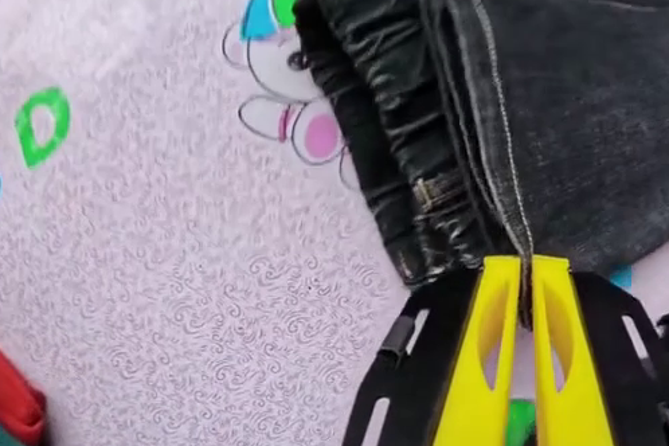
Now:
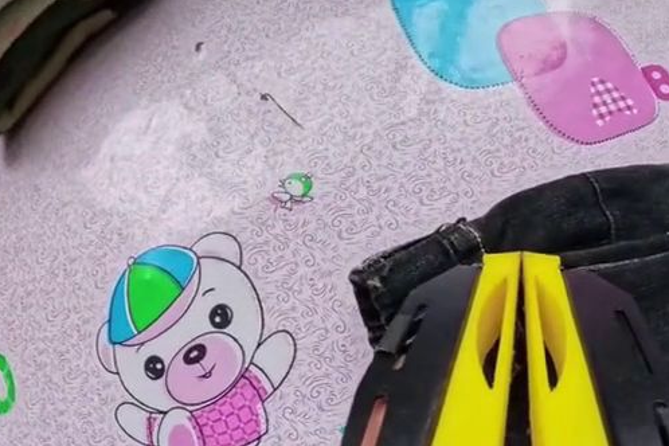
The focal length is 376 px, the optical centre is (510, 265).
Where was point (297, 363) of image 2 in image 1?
hidden
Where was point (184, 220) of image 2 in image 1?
out of view
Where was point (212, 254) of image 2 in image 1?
out of view
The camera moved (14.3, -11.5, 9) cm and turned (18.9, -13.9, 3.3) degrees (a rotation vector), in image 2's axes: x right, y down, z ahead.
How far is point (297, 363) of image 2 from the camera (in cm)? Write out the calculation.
In image 1: hidden, so can't triangulate
Depth by eye ≈ 21.2 cm
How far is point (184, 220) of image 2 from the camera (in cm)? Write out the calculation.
In image 1: out of view, so can't triangulate
Depth by eye ≈ 19.7 cm
